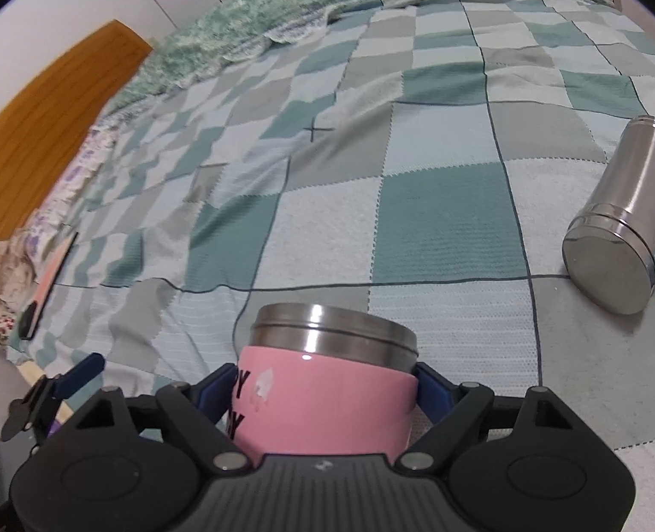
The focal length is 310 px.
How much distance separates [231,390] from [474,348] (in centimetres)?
12.7

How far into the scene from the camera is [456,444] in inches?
2.33

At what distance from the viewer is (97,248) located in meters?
0.459

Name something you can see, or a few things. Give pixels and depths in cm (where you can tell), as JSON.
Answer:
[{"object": "phone", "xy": [45, 286]}, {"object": "pink cup", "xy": [324, 405], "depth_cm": 9.4}, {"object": "steel cup", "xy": [619, 223]}]

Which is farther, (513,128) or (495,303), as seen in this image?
(513,128)

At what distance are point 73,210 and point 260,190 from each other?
840 millimetres

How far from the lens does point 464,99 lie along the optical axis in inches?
10.87

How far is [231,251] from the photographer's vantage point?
0.283 metres

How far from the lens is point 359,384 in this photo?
97mm

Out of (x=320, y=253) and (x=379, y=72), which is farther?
(x=379, y=72)

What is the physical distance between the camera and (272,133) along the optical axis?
37.6cm

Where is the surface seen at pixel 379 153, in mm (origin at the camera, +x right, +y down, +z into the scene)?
(47, -104, 276)

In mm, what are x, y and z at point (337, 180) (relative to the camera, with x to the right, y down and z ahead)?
(9, -77, 278)

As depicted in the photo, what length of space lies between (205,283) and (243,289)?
4.8cm

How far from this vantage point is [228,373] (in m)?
0.120

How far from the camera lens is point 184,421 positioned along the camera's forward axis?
0.066m

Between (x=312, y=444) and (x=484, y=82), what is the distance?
1.214 ft

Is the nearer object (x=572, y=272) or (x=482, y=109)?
(x=572, y=272)
